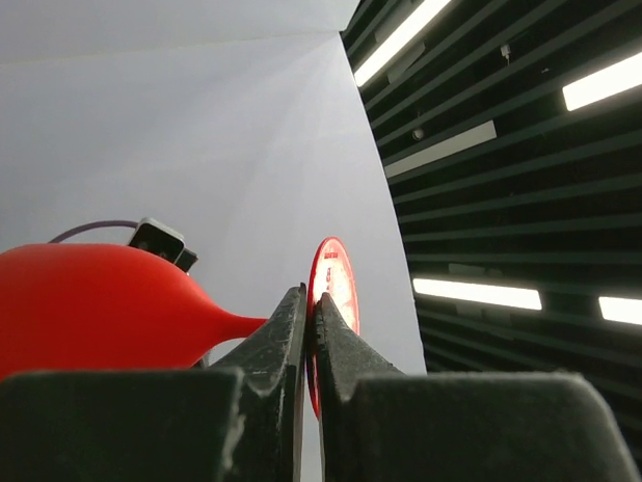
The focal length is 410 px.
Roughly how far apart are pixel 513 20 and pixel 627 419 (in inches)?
74.97

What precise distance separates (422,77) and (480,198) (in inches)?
33.11

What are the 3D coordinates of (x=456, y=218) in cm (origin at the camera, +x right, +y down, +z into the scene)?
(85.8, -14.1, 258.8)

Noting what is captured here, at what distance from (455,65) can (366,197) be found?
168.0 centimetres

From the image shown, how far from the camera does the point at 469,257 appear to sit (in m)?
2.528

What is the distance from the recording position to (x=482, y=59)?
81.39 inches

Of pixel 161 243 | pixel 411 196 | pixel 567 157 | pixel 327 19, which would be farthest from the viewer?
pixel 411 196

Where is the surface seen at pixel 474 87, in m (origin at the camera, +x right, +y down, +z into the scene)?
(0.803, -0.803, 2.138)

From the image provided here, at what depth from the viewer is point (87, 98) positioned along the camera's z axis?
785 millimetres

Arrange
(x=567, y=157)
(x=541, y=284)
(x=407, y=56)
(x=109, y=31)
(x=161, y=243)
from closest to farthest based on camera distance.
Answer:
(x=161, y=243), (x=109, y=31), (x=567, y=157), (x=541, y=284), (x=407, y=56)

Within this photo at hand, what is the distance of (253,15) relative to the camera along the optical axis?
2.672 feet

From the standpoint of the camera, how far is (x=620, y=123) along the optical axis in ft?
5.222

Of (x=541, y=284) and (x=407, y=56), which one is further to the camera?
(x=407, y=56)

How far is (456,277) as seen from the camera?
272.4 centimetres

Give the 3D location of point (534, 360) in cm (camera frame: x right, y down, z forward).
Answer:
(119.6, 67.2, 227.1)

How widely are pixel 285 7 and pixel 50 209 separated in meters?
0.605

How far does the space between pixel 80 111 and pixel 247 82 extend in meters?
0.337

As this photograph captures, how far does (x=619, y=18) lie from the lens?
4.879ft

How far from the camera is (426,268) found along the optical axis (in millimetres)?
3016

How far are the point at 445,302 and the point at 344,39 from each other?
218.6cm

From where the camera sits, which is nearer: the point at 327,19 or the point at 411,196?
the point at 327,19

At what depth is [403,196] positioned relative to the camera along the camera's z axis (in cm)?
301.5
